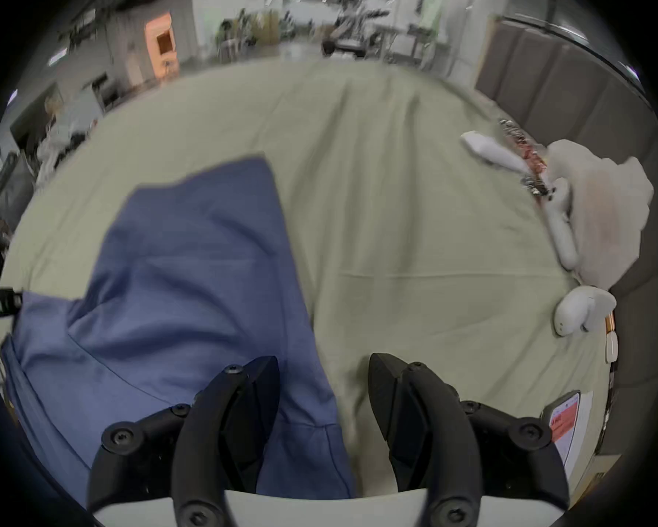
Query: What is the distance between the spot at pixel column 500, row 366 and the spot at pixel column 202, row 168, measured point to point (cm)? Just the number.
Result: 26.0
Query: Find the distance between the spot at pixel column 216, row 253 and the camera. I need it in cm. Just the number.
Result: 12.5
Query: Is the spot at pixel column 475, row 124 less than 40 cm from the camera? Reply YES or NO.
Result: YES.
